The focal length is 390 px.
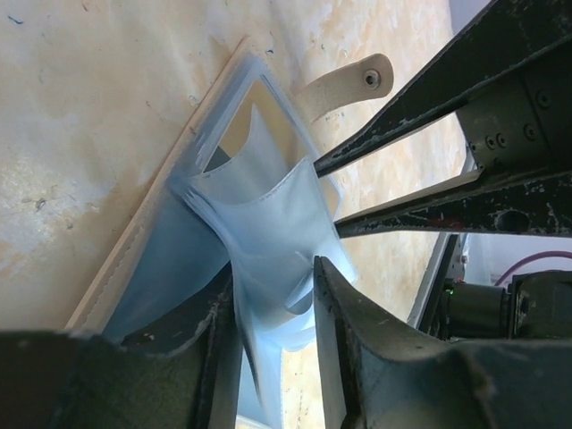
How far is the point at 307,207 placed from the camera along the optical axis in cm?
13.8

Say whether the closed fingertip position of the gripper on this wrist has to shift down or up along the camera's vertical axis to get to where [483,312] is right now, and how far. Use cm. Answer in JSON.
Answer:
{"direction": "down", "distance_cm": 8.1}

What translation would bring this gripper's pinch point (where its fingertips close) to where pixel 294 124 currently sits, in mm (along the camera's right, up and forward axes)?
(7, 66, 52)

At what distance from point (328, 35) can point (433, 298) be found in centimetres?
29.6

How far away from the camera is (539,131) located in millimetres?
128

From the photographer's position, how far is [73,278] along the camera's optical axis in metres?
0.11

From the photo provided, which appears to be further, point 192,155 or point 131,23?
point 192,155

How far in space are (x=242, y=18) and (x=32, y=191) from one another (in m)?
0.12

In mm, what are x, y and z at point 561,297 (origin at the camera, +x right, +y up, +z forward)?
(249, -75, 349)

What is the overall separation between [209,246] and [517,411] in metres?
0.13

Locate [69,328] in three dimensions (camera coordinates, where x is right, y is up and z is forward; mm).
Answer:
(-63, -33, 111)

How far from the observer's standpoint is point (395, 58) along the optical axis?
324 millimetres

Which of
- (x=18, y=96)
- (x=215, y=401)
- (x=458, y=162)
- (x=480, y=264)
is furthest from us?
(x=480, y=264)

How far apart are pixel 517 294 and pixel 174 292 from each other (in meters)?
0.37

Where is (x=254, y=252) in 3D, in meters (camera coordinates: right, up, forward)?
(-0.011, -0.013, 0.130)

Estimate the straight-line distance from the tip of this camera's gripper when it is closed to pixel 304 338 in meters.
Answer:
0.04

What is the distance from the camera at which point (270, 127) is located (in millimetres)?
182

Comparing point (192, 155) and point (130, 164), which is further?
point (192, 155)

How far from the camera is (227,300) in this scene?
10.0 cm

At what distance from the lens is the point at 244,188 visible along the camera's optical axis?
152 millimetres

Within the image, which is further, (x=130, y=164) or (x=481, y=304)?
(x=481, y=304)

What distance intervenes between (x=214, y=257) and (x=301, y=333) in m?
0.05

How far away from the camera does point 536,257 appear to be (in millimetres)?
680

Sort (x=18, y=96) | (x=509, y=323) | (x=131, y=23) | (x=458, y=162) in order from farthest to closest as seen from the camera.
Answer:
(x=458, y=162), (x=509, y=323), (x=131, y=23), (x=18, y=96)

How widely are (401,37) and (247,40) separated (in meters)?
0.22

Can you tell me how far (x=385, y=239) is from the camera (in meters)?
0.32

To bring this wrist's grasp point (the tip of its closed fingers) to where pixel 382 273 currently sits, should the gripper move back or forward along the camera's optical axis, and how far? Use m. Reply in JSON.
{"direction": "forward", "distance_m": 0.161}
